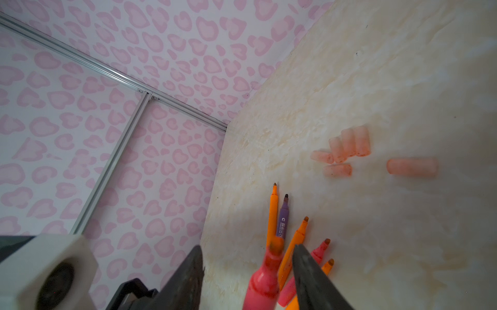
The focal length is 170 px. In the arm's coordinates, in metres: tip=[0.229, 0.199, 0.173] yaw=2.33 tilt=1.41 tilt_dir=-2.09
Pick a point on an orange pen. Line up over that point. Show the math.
Orange pen: at (299, 236)
Where the gripper would land: (405, 284)
Offset right in the picture ≈ -0.101 m
Offset up in the picture ≈ 0.071 m
Picture right, in the arm's axes = (cos(yaw), sin(yaw)) = (cos(2.33), sin(2.33)) = (-0.688, 0.725)
Picture up, in the arm's axes = (-sin(yaw), cos(yaw)) = (-0.725, -0.688)
Move = offset right × picture right + offset up × picture up = -0.101 × (-0.688, 0.725) + 0.071 × (-0.725, -0.688) = (0.018, -0.122) m
Target = tip + move = (0.229, 0.199) + (0.018, -0.122) = (0.247, 0.077) m
Length of the move = √(0.018² + (-0.122)²) = 0.123 m
Lined up before the move (within 0.02 m)? 0.123 ≥ 0.02, so no
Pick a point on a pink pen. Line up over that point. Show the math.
Pink pen: at (289, 291)
Where the gripper would land: (405, 284)
Offset right in the picture ≈ -0.140 m
Offset up in the picture ≈ 0.012 m (measured parallel to the ground, though from here the point appears below the landing spot)
Picture right, in the arm's axes = (cos(yaw), sin(yaw)) = (cos(2.33), sin(2.33)) = (-0.688, 0.725)
Picture up, in the arm's axes = (-sin(yaw), cos(yaw)) = (-0.725, -0.688)
Move = offset right × picture right + offset up × picture up = -0.140 × (-0.688, 0.725) + 0.012 × (-0.725, -0.688) = (0.088, -0.110) m
Target = tip + move = (0.229, 0.199) + (0.088, -0.110) = (0.317, 0.089) m
Length of the move = √(0.088² + (-0.110)²) = 0.141 m
Lined up before the move (within 0.02 m)? 0.141 ≥ 0.02, so no
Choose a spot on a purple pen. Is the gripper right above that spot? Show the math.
Purple pen: at (282, 225)
Where the gripper would land: (405, 284)
Offset right in the picture ≈ -0.133 m
Offset up in the picture ≈ 0.098 m
Picture right, in the arm's axes = (cos(yaw), sin(yaw)) = (cos(2.33), sin(2.33)) = (-0.688, 0.725)
Picture up, in the arm's axes = (-sin(yaw), cos(yaw)) = (-0.725, -0.688)
Move = offset right × picture right + offset up × picture up = -0.133 × (-0.688, 0.725) + 0.098 × (-0.725, -0.688) = (0.020, -0.164) m
Target = tip + move = (0.229, 0.199) + (0.020, -0.164) = (0.249, 0.035) m
Length of the move = √(0.020² + (-0.164)²) = 0.165 m
Lined up (within 0.02 m)? 0.165 ≥ 0.02, so no
